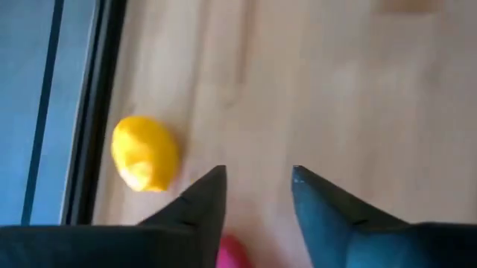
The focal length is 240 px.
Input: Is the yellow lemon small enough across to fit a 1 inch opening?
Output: no
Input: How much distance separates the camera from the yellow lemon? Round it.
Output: roughly 7 inches
